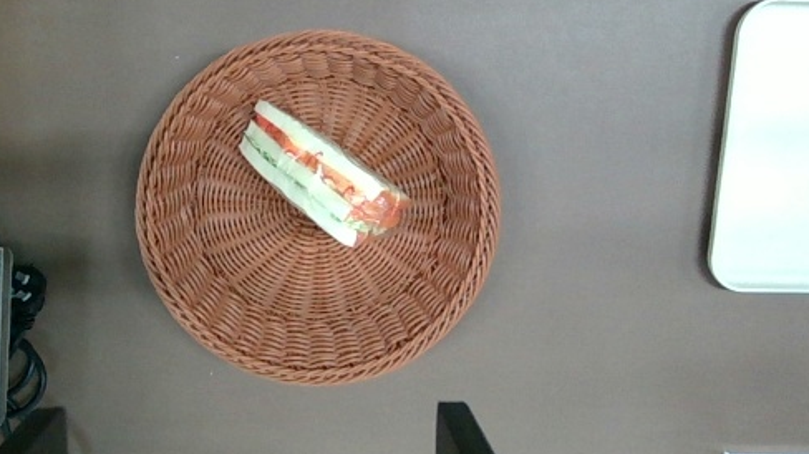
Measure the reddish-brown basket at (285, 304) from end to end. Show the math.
True span ≈ 29.0 cm
Opposite edges: (136, 207), (499, 207)
Span in pixels = 499 − 136 = 363 px
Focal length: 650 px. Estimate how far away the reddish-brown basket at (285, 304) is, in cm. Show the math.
Distance from the camera = focal length × true span ÷ span in pixels = 650 × 29.0 ÷ 363 = 51.9 cm
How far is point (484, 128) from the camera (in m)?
0.567
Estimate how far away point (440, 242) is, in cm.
56.2
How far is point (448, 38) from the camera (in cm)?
55.4
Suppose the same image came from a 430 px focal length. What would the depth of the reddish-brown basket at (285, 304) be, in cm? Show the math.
Distance from the camera = focal length × true span ÷ span in pixels = 430 × 29.0 ÷ 363 = 34.4 cm
